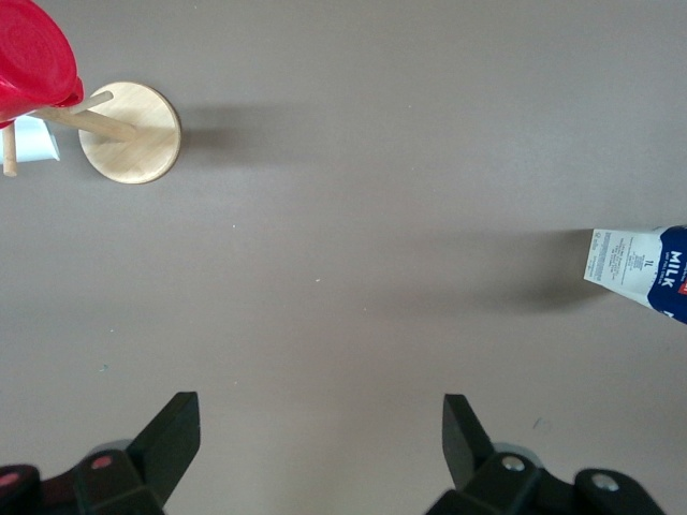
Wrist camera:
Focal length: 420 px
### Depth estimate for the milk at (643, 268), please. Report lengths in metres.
Roughly 0.475 metres

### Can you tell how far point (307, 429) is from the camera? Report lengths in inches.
Roughly 23.7 inches

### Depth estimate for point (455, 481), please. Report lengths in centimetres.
Roughly 13.2 centimetres

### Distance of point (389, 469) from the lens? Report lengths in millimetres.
Roughly 614 millimetres

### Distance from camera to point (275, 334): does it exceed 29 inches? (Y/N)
N

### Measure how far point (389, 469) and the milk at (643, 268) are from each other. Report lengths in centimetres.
Roughly 43.3 centimetres

